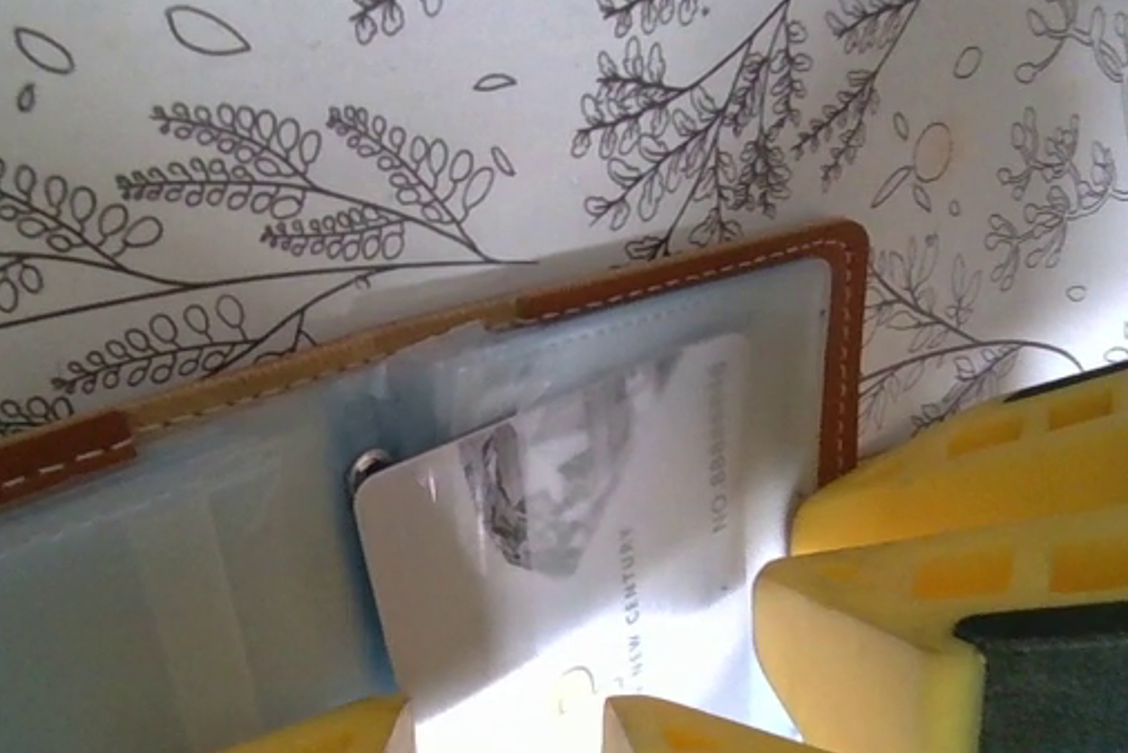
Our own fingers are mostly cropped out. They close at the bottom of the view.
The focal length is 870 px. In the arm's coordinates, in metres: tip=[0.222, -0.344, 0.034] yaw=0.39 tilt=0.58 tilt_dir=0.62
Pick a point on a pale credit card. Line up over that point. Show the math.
Pale credit card: pixel (552, 553)
Spot straight below the gripper: (471, 688)
Gap right in the image: about 0.012 m
Gap up in the image: about 0.013 m
Image right, in the arm's axes = (cos(yaw), sin(yaw)) = (cos(0.39), sin(0.39)) = (0.925, 0.380)
Image up, in the arm's axes = (-sin(yaw), cos(yaw)) = (-0.380, 0.925)
Move = gap right * image right + gap up * image up = 0.012 * (0.925, 0.380) + 0.013 * (-0.380, 0.925) = (0.006, 0.017) m
Goal = tip + move = (0.222, -0.344) + (0.006, 0.017) = (0.228, -0.327) m
Distance to move = sqrt(0.006^2 + 0.017^2) = 0.018 m
Lined up before moving (within 0.02 m)? 0.018 < 0.02, so yes
